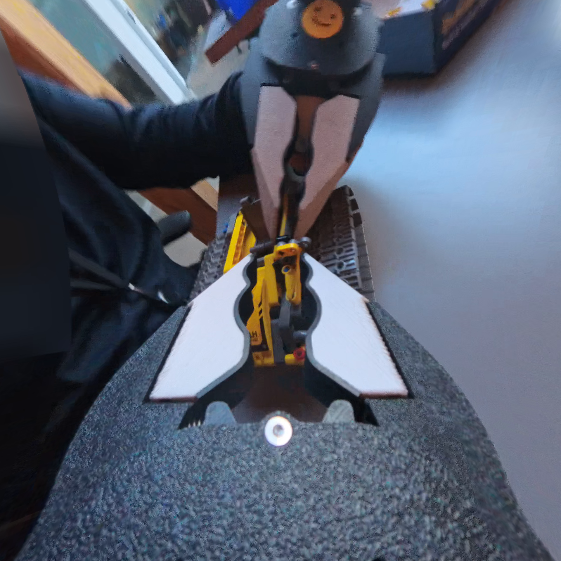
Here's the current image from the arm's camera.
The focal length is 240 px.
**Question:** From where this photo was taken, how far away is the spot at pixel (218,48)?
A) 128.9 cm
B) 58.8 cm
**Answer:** B

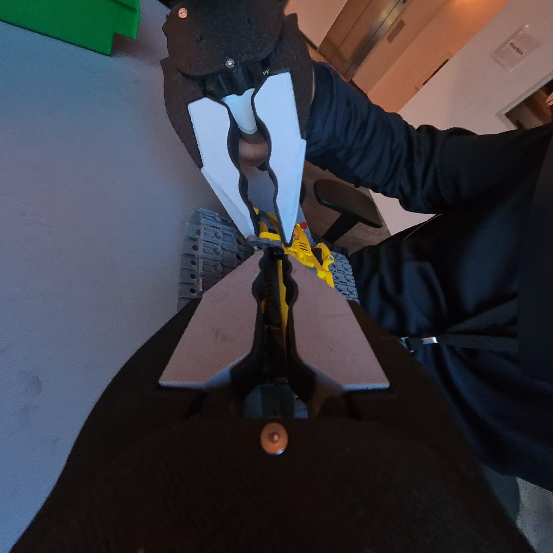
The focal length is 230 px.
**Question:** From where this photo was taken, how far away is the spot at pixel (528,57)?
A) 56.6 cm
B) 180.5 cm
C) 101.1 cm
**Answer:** B

